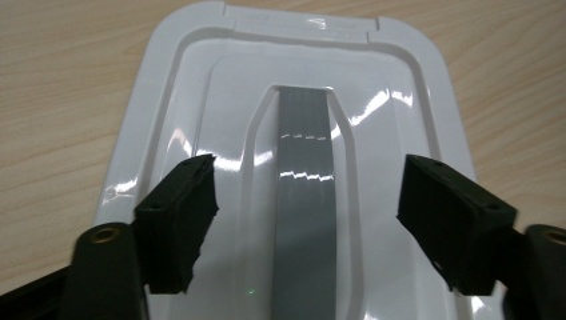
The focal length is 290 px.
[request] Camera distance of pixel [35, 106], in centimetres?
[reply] Approx. 15.0 centimetres.
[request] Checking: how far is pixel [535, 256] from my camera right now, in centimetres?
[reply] Approx. 5.7 centimetres.
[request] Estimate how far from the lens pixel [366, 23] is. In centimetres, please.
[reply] Approx. 18.0 centimetres.
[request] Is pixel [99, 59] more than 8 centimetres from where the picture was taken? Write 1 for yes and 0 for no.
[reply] 1
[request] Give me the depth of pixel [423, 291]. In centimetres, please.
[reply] Approx. 13.2 centimetres.
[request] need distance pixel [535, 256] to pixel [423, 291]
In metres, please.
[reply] Approx. 0.086 metres.
